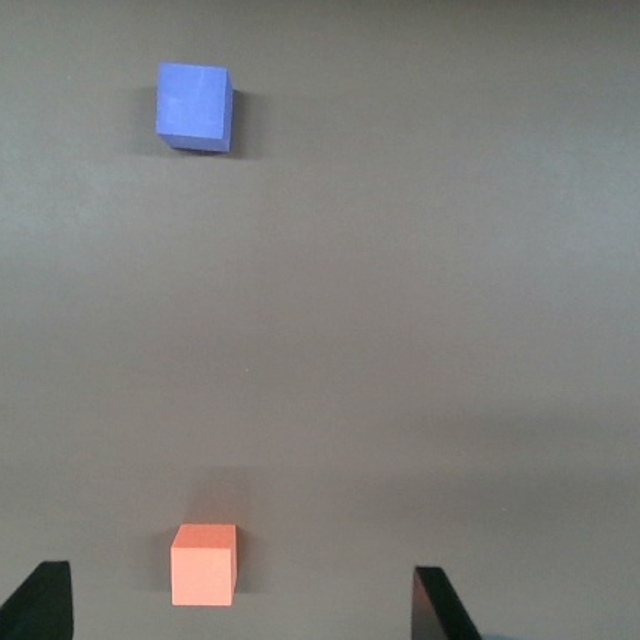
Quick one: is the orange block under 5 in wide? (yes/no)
yes
